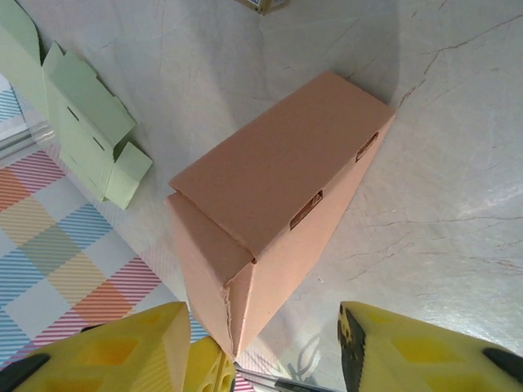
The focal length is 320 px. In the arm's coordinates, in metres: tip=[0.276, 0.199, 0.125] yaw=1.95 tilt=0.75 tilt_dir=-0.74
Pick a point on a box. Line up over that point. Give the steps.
Box: at (258, 206)
Where the gripper would land: (412, 142)
Offset right in the picture: about -0.023 m
Offset up in the picture: about 0.010 m (measured in the arm's xy plane; from this camera angle, the point appears below the landing spot)
Picture right, in the arm's axes = (cos(yaw), sin(yaw)) = (cos(1.95), sin(1.95)) = (-0.370, 0.929)
Picture up, in the arm's axes = (-sin(yaw), cos(yaw)) = (-0.929, -0.370)
Move = offset right * picture right + offset up * picture up = -0.023 * (-0.370, 0.929) + 0.010 * (-0.929, -0.370) = (-0.001, -0.025) m
Goal = tip + move = (0.276, 0.199) + (-0.001, -0.025) = (0.275, 0.174) m
Distance to move = sqrt((-0.001)^2 + (-0.025)^2) = 0.025 m
Lined up before moving (within 0.02 m)? 0.025 >= 0.02, so no
